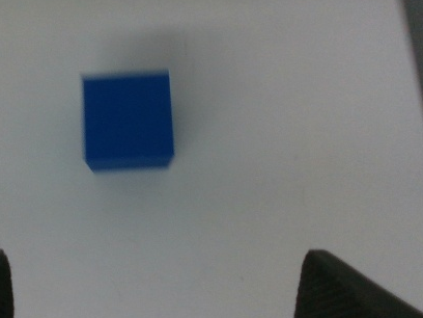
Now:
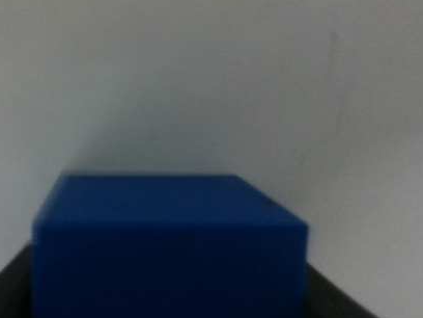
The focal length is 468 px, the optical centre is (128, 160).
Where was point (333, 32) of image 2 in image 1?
[201, 24]
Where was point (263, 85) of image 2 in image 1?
[171, 50]
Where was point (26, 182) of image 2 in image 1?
[60, 102]
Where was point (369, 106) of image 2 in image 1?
[223, 56]
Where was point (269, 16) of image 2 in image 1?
[170, 19]
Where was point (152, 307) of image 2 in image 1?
[111, 99]
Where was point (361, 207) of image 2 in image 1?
[227, 105]
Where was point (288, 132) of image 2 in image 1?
[186, 70]
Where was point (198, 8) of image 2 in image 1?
[137, 18]
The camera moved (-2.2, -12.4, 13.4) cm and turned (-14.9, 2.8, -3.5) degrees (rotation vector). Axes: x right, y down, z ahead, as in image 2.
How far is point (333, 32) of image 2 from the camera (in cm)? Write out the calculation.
Match in image 1: (201, 24)
Lens distortion: small
Without the rotation = (201, 24) rotated by (14.9, -2.8, 3.5) degrees = (198, -116)
Shift in y = -116 - 32 = -148 px
Pixels from centre = -116 - 160 = -276 px
Depth = (focal length × move down - pixels from centre × move ahead) / shift = (468 × (-12.4) - (-276) × 13.4) / (-148) = (-5803.2 - (-3698.4)) / (-148) = -2104.8 / (-148) = 14.2 cm
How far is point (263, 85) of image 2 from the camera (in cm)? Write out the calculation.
Match in image 1: (171, 50)
Lens distortion: small
Without the rotation = (171, 50) rotated by (14.9, -2.8, 3.5) degrees = (162, -87)
Shift in y = -87 - 85 = -172 px
Pixels from centre = -87 - 160 = -247 px
Depth = (focal length × move down - pixels from centre × move ahead) / shift = (468 × (-12.4) - (-247) × 13.4) / (-172) = (-5803.2 - (-3309.8)) / (-172) = -2493.4 / (-172) = 14.5 cm
